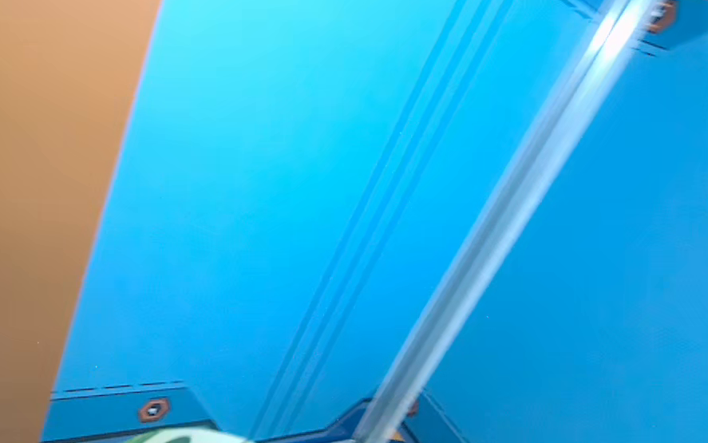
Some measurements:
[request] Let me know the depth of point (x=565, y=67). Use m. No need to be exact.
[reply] 0.80
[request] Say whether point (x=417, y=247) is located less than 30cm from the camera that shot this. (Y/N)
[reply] N
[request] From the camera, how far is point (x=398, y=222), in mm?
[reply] 767
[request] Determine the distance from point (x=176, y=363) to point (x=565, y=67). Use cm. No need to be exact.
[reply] 66
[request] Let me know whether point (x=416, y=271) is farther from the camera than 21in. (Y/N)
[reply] Y
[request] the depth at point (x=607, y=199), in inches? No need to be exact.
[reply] 31
